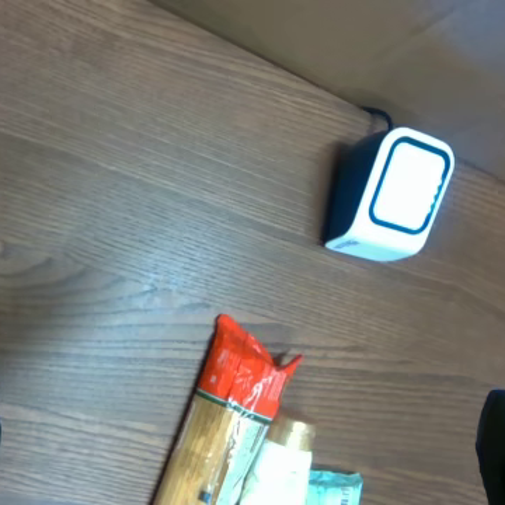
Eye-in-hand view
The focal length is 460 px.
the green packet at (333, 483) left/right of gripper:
right
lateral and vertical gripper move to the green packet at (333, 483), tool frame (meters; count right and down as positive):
0.104, 0.338
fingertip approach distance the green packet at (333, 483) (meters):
0.239
